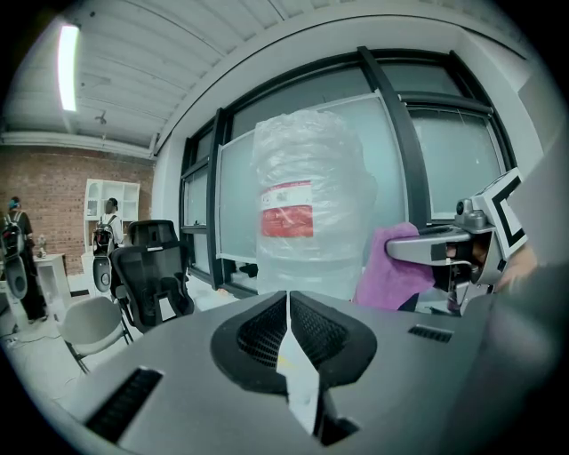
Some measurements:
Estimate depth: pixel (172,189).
About 1586 mm.
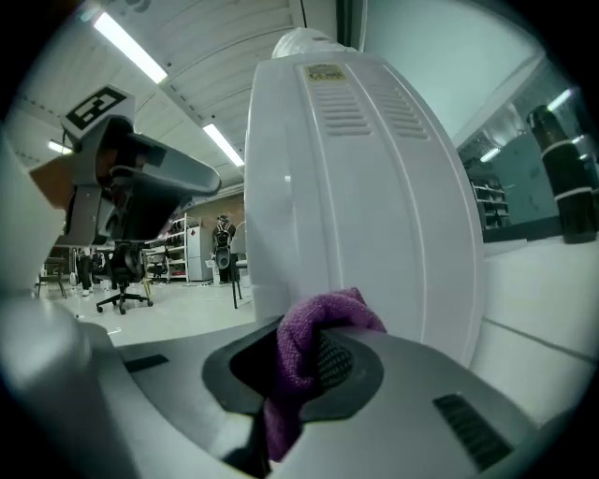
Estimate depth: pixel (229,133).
About 2102 mm.
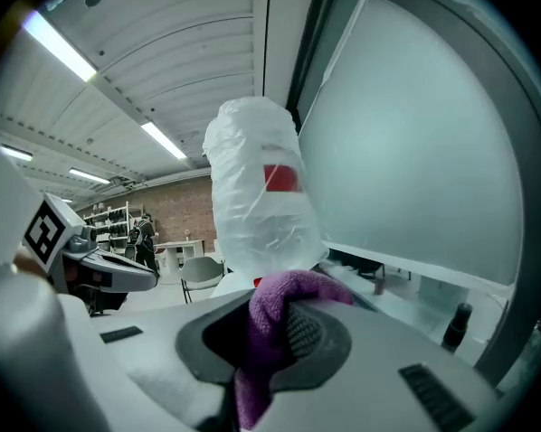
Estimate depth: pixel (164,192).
About 3314 mm.
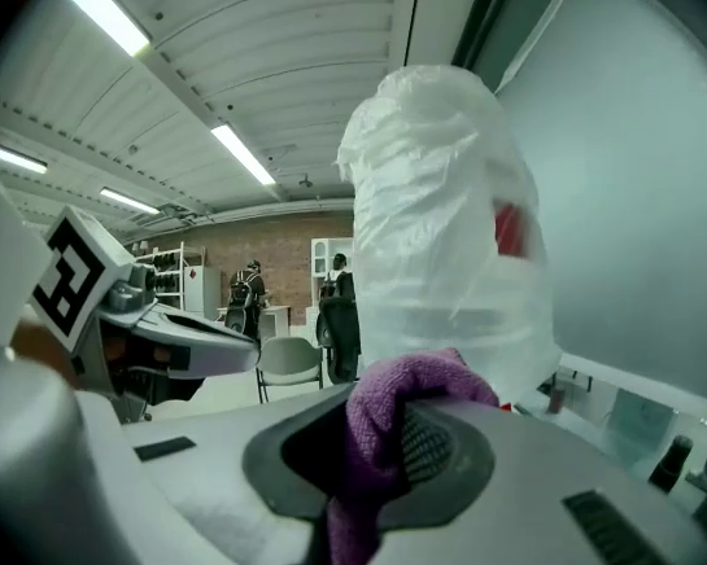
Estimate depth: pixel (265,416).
About 67 mm.
